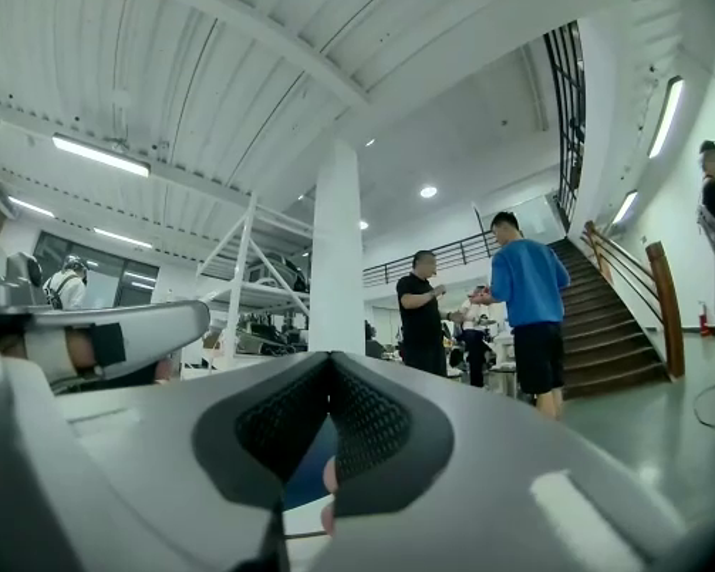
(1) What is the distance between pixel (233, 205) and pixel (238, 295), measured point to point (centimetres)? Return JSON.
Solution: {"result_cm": 199}
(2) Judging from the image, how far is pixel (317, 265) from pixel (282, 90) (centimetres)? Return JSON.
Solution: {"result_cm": 144}
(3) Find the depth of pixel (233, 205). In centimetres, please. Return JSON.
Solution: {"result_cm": 236}
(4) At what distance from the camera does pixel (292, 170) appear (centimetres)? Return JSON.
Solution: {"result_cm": 204}
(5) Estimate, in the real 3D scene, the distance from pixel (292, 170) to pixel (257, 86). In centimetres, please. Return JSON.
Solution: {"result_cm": 97}
